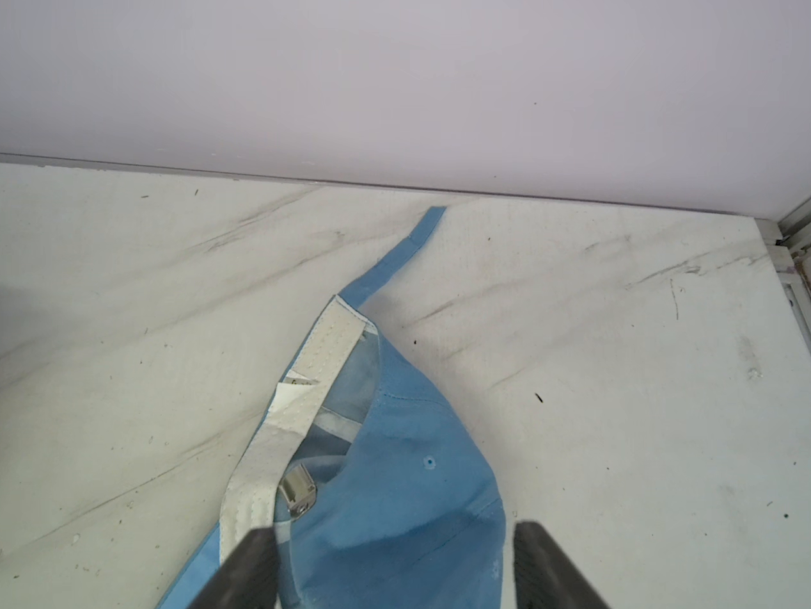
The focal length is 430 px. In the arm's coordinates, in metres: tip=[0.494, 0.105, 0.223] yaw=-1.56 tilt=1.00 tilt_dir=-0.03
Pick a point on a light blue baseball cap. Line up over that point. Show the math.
Light blue baseball cap: at (404, 526)
Spot straight below the gripper: (375, 566)
Offset right in the picture ≈ 0.014 m
Offset up in the picture ≈ 0.017 m
Picture right, in the arm's axes = (cos(yaw), sin(yaw)) = (cos(-1.56), sin(-1.56)) = (0.011, -1.000)
Picture up, in the arm's axes = (-sin(yaw), cos(yaw)) = (1.000, 0.011)
Move = offset right × picture right + offset up × picture up = 0.014 × (0.011, -1.000) + 0.017 × (1.000, 0.011) = (0.017, -0.014) m
New position = tip + move = (0.494, 0.105) + (0.017, -0.014) = (0.511, 0.091) m
Length of the move = √(0.017² + (-0.014)²) = 0.022 m
Lined up before moving (within 0.02 m)? 0.022 ≥ 0.02, so no
